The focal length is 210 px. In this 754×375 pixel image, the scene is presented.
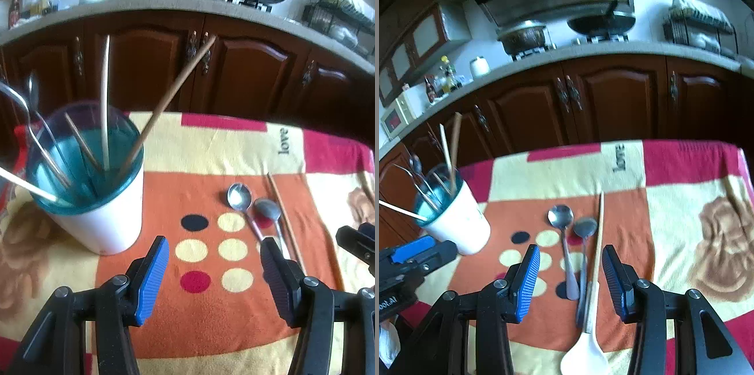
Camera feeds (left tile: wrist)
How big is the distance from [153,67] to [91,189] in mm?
574

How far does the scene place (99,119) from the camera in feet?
0.666

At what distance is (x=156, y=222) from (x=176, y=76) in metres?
0.569

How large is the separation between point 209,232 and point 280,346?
175 millimetres

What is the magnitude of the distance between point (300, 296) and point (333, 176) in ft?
1.306

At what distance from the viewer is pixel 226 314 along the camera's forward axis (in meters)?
0.197

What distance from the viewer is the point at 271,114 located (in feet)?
2.499

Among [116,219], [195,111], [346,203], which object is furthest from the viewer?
[195,111]

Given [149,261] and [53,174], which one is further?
[53,174]

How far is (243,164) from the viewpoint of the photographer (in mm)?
347

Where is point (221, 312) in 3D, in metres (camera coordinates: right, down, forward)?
(0.035, 0.141, 0.198)

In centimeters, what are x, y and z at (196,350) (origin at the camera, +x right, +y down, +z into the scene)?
(0.4, 17.2, 16.7)

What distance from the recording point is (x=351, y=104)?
0.678 m

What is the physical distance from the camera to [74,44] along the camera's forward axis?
0.493 meters

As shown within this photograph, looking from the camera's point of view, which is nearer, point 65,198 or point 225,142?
point 65,198

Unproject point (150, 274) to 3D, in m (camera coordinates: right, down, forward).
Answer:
(-0.018, 0.040, 0.088)

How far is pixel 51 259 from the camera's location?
216 millimetres

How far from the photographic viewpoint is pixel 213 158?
0.343 meters

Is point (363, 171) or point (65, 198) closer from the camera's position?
point (65, 198)

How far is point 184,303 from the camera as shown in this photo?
0.670 ft

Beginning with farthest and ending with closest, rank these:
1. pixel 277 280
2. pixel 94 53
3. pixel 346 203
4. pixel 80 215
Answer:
pixel 94 53 > pixel 346 203 > pixel 80 215 > pixel 277 280

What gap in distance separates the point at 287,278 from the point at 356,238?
0.096 meters

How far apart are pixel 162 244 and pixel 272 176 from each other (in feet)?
0.943
